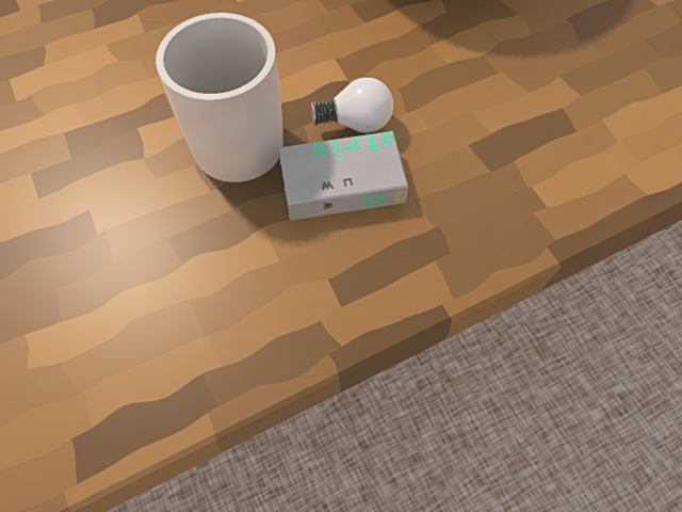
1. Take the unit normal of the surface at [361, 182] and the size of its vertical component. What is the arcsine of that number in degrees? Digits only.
90
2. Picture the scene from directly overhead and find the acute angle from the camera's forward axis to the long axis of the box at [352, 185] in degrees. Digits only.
80
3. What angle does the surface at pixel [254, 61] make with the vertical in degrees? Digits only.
1
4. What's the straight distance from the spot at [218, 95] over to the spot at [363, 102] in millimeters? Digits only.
76
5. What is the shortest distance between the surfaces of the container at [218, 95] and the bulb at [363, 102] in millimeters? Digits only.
15
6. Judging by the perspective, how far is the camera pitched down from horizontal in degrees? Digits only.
62
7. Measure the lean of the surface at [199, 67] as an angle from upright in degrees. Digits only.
1
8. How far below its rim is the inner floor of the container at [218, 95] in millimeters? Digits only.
56
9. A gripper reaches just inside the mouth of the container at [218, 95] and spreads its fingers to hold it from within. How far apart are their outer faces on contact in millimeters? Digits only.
44
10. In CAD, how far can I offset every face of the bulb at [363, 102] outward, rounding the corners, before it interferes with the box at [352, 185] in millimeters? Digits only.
6
